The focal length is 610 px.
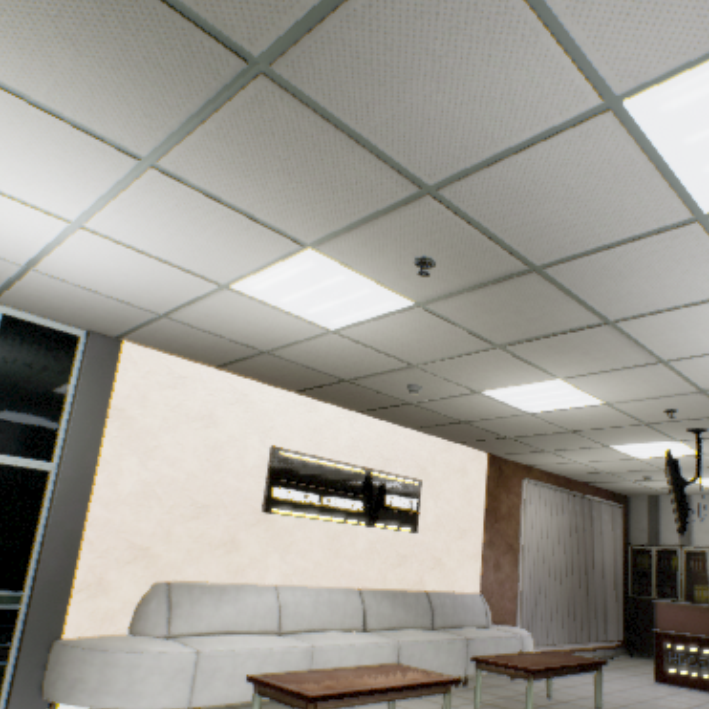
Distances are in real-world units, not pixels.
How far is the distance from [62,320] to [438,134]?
426cm

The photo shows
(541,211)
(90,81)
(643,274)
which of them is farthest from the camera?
(643,274)

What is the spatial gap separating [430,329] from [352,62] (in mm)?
2685

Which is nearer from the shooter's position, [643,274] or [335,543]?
[643,274]

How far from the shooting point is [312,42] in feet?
8.09

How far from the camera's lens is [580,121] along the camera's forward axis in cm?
261

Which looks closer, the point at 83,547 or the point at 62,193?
the point at 62,193

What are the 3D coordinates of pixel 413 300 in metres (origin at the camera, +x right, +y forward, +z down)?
(0.46, 4.52, -0.37)

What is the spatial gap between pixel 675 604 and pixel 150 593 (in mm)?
7261

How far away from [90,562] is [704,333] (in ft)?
18.0

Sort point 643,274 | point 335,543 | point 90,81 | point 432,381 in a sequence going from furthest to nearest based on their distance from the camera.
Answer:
point 335,543
point 432,381
point 643,274
point 90,81

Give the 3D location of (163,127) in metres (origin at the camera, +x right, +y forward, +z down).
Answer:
(-0.84, 3.07, -1.01)

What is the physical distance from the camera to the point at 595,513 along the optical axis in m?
11.4

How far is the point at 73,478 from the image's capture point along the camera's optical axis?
5.63 metres

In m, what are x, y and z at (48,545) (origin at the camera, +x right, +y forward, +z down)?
(-2.55, 5.40, 1.66)

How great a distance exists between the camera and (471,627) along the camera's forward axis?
26.1 feet

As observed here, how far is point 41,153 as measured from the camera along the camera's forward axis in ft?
11.3

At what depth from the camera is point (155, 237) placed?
4.12m

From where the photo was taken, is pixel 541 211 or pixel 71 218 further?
pixel 71 218

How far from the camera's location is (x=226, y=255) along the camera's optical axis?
4205 millimetres

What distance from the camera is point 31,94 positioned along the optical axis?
9.88 feet

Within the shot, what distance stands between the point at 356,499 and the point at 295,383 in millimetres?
1784

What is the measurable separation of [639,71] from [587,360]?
3.21m
